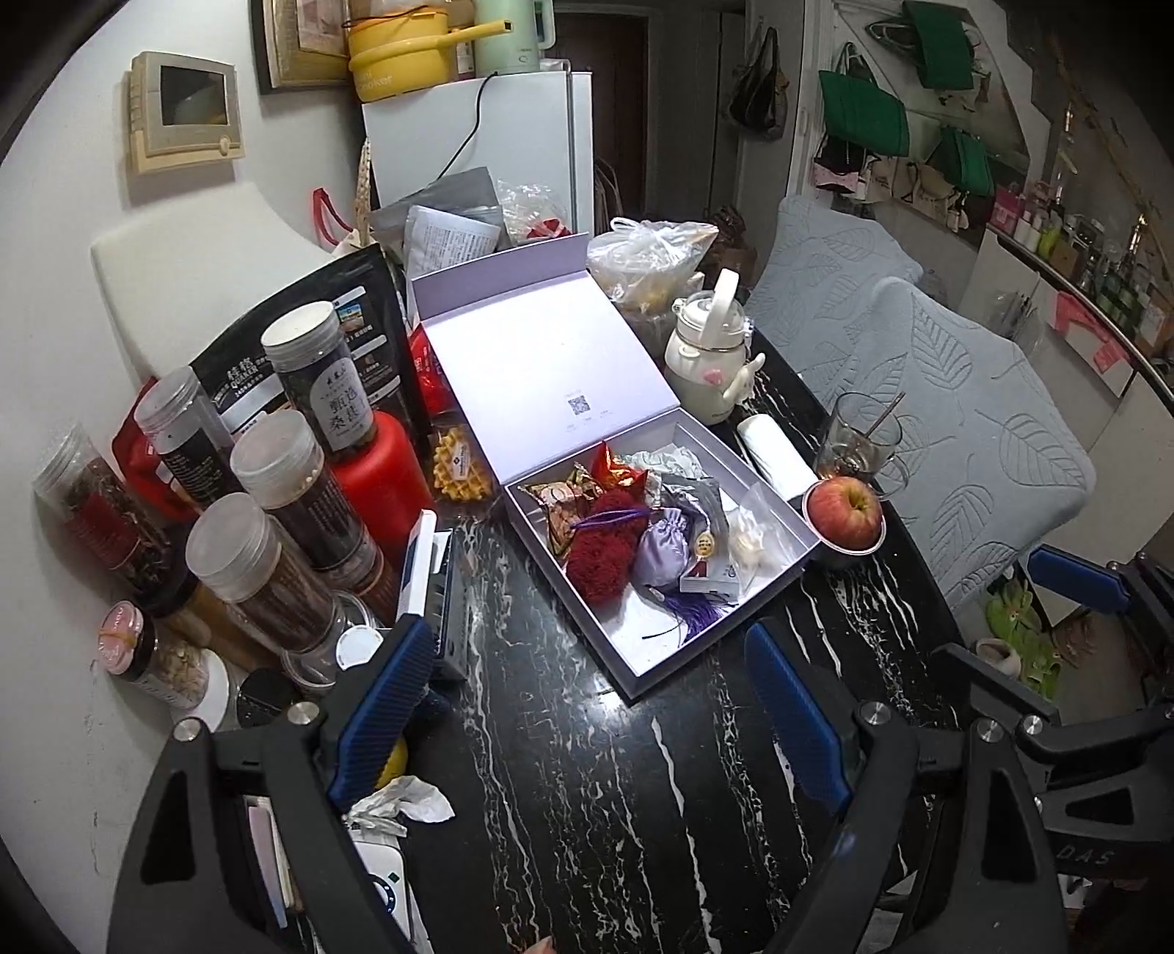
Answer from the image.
Width across the lilac satin pouch, please.
Options: 5 centimeters | 2 centimeters
5 centimeters
Where along the depth axis is the bowl, counting from the camera?
Options: 40 centimeters | 73 centimeters
40 centimeters
How far apart are the lilac satin pouch @ (662,555) and the bowl @ (825,555) in real space, point to point?
Options: 10 centimeters | 17 centimeters
17 centimeters
